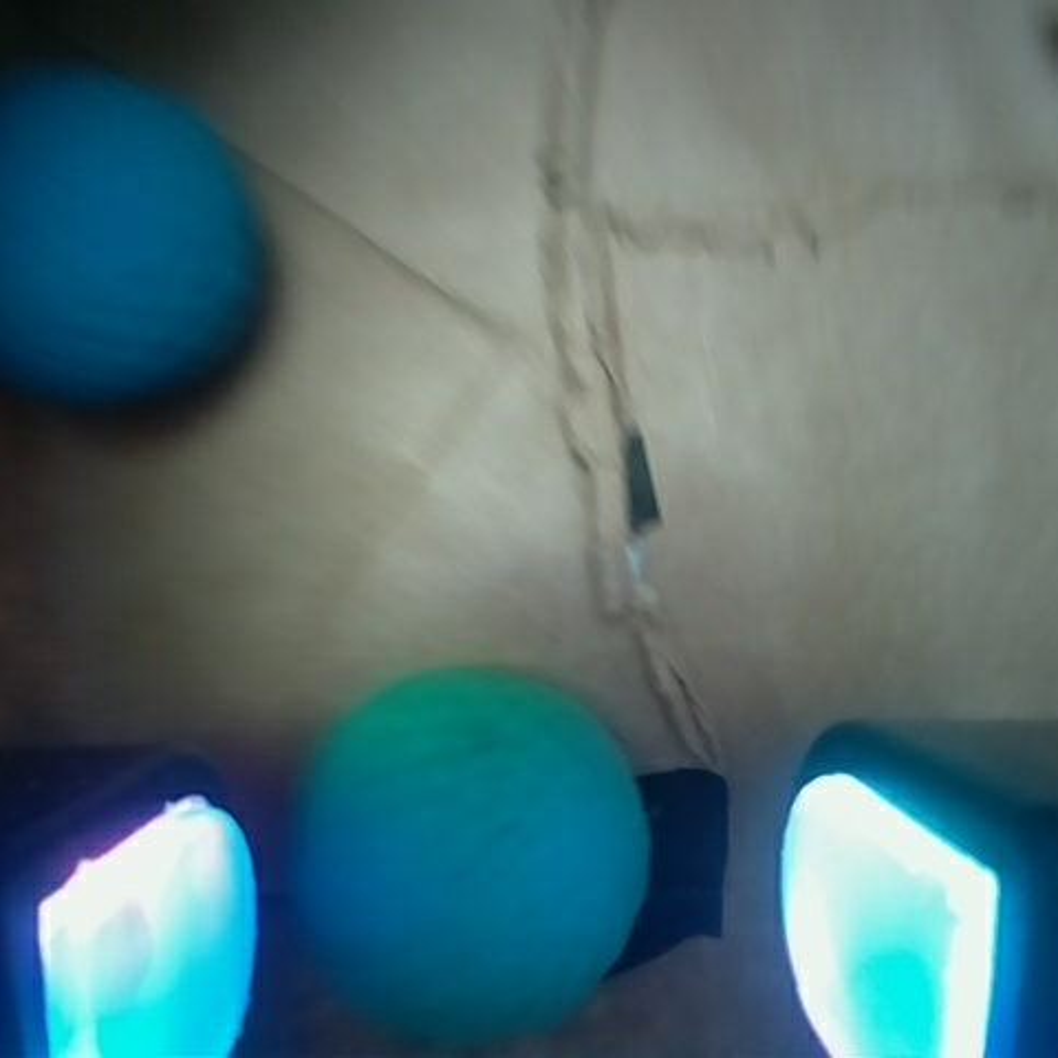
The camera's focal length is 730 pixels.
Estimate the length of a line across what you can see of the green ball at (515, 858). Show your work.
Physical size ≈ 4.1 cm
Edge pixels: (294, 858), (646, 858)
Apparent size = 646 − 294 = 352 px
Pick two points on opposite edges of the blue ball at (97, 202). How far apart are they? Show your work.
Physical size ≈ 4.0 cm
Edge pixels: (58, 399), (122, 79)
Apparent size = √((122 − 58)² + (399 − 79)²) = 326 px
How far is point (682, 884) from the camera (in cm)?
10.6
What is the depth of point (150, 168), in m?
0.083
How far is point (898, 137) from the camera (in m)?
0.099
